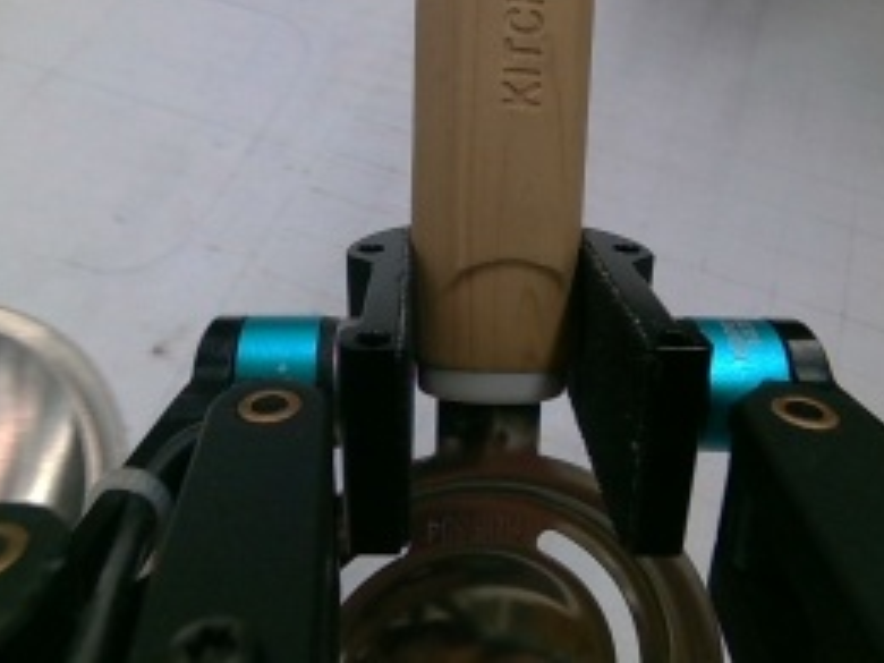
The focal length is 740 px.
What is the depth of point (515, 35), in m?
0.086
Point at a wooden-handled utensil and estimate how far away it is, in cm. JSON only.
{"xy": [501, 100], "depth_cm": 8.6}
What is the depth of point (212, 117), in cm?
29.9
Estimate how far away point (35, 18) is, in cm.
33.2
